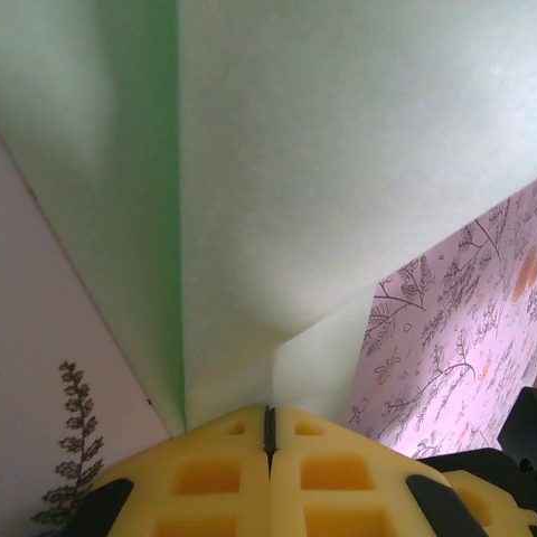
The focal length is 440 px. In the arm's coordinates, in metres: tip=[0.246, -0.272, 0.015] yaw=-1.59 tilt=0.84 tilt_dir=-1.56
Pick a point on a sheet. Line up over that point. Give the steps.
Sheet: pixel (346, 168)
Where the gripper would land: (258, 422)
Error right in the picture ~ 0.013 m
Error up in the picture ~ 0.054 m
Picture right, in the arm's axes = (cos(yaw), sin(yaw)) = (cos(-1.59), sin(-1.59)) = (-0.019, -1.000)
Picture up, in the arm's axes = (-sin(yaw), cos(yaw)) = (1.000, -0.019)
Move = error right * picture right + error up * picture up = 0.013 * (-0.019, -1.000) + 0.054 * (1.000, -0.019) = (0.054, -0.014) m
Target = tip + move = (0.246, -0.272) + (0.054, -0.014) = (0.300, -0.286) m
Distance to move = sqrt(0.054**2 + (-0.014)**2) = 0.056 m
Already lined up (within 0.02 m)? 0.056 >= 0.02, so no
